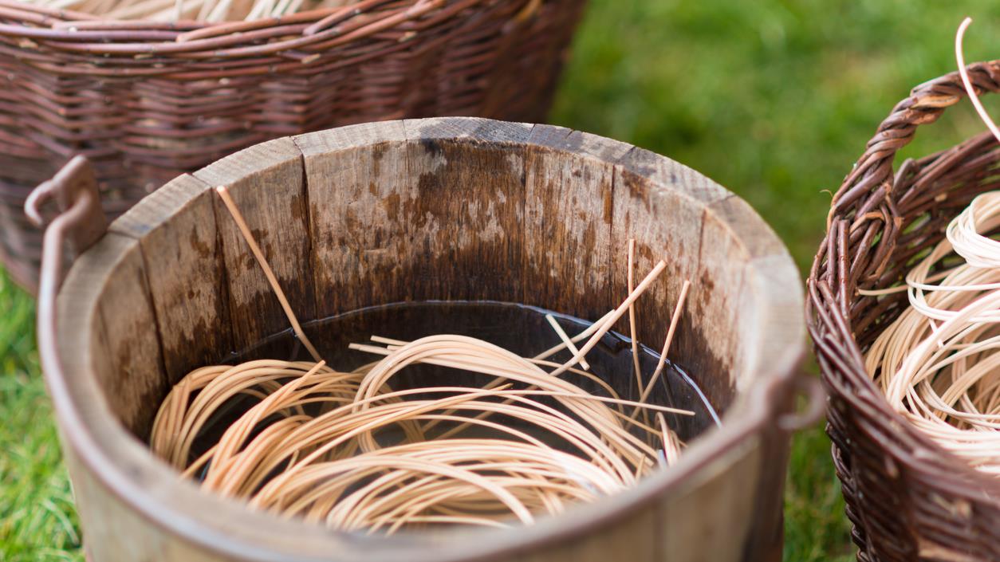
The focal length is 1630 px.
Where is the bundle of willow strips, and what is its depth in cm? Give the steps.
Location: (418, 428)
Endpoints: (150, 440), (690, 412)
Apparent span = √((690 - 150)² + (440 - 412)²) = 541 px
Physical span ≈ 24.9 cm
Distance from the camera = focal length · physical span / apparent span = 1630 · 24.9 / 541 = 75.0 cm
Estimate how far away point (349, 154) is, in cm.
78.0
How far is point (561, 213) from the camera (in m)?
0.804
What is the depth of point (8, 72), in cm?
93.7
